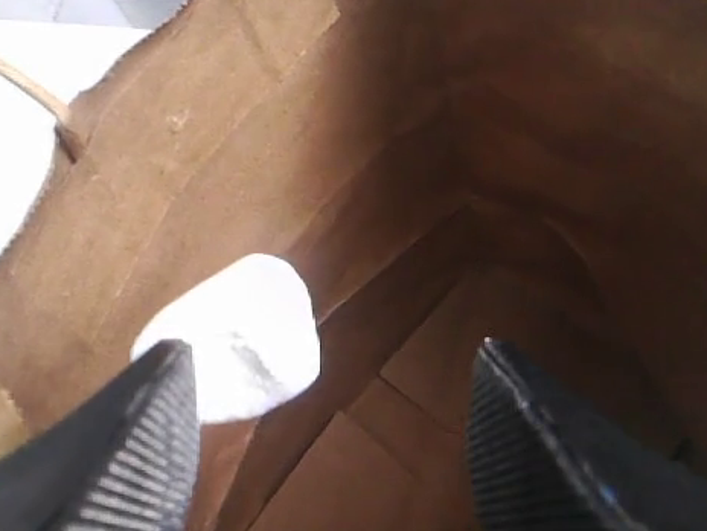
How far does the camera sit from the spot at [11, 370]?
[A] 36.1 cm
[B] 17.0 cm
B
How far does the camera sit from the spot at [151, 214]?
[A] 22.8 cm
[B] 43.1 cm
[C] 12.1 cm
A
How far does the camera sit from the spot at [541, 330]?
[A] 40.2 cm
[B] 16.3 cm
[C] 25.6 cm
A
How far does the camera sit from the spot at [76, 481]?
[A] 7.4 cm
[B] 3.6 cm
A
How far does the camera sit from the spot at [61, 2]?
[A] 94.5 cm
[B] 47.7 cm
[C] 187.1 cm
A
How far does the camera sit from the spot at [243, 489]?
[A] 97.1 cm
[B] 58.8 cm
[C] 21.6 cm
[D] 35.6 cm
D
